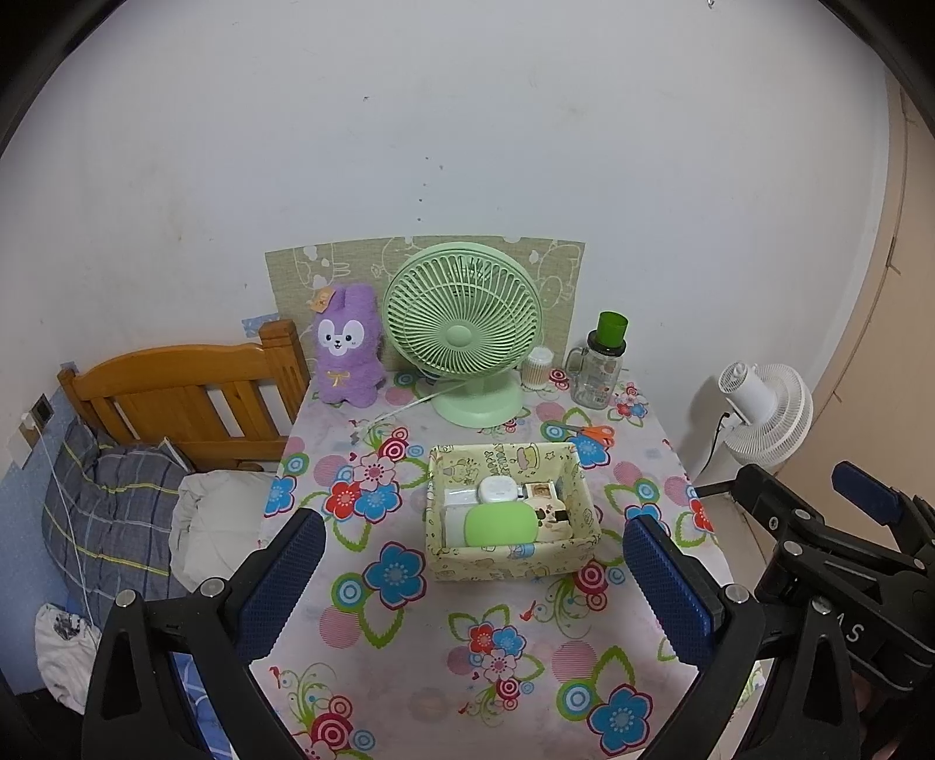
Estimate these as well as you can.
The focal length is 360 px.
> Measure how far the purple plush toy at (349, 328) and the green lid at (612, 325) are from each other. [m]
About 0.457 meters
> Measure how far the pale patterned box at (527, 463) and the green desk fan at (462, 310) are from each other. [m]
About 0.226 meters
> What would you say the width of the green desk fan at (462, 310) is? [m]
About 0.216 meters
